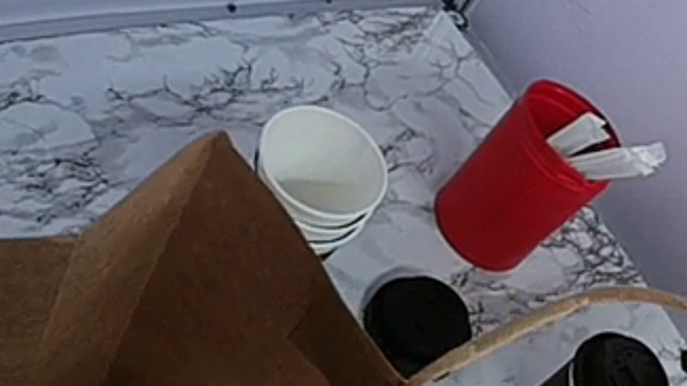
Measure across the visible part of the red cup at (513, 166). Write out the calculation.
Real span ~ 9.8 cm
Opposite edges: (485, 138), (565, 219)
Span in the image = sqrt((565 - 485)**2 + (219 - 138)**2) = 114 px
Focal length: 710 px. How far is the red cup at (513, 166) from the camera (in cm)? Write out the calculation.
Depth = focal length * real span / span in the image = 710 * 9.8 / 114 = 61.0 cm
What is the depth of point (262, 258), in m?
0.234
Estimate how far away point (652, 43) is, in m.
0.787
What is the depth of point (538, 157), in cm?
56.7
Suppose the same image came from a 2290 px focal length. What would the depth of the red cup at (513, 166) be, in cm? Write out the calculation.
Depth = focal length * real span / span in the image = 2290 * 9.8 / 114 = 196.9 cm
